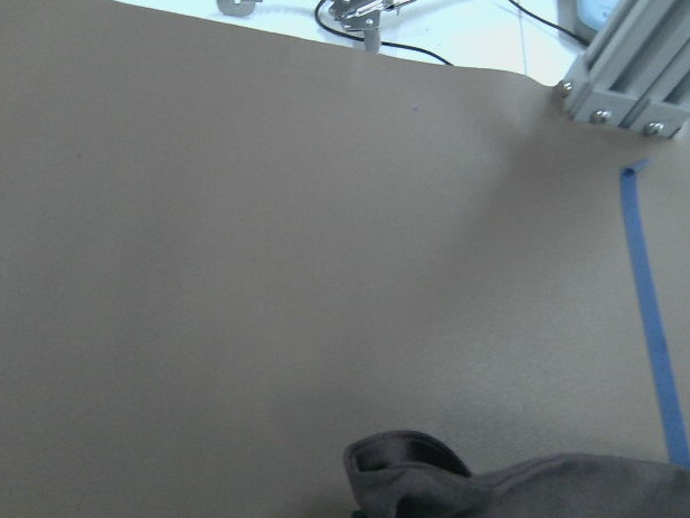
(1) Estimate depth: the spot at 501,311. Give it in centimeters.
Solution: about 23.4 centimeters
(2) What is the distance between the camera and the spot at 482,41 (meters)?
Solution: about 0.516 meters
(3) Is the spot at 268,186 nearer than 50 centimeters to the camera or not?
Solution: yep
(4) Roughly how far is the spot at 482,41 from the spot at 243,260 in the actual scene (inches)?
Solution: about 15.8 inches
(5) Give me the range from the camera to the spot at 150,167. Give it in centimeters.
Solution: about 24.8 centimeters
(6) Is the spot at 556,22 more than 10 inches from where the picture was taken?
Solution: yep
